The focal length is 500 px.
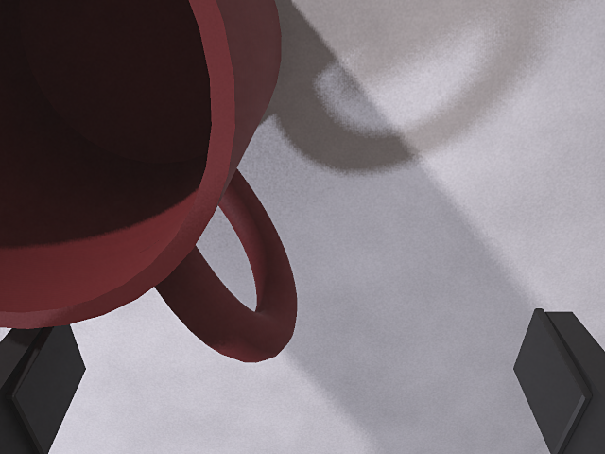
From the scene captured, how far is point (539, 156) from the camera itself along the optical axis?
5.73 inches

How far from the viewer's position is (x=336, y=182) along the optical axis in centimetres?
15.1

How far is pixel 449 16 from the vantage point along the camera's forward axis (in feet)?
0.429

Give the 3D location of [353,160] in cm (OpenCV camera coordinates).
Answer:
(1.5, -2.0, 14.8)

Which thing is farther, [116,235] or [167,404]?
[167,404]

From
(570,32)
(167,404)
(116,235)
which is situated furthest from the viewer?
(167,404)

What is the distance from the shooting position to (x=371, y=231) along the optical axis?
0.516 feet

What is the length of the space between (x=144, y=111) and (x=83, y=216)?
4.3 cm

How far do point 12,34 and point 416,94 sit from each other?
0.108 meters

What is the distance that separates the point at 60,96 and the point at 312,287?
0.094m

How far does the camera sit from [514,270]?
0.161 m

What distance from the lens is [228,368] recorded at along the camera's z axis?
0.182 meters

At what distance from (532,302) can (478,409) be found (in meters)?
0.049

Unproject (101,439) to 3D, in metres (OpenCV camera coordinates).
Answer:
(-0.080, 0.084, 0.198)

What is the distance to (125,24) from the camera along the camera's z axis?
13.1 cm

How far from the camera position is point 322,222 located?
157 mm
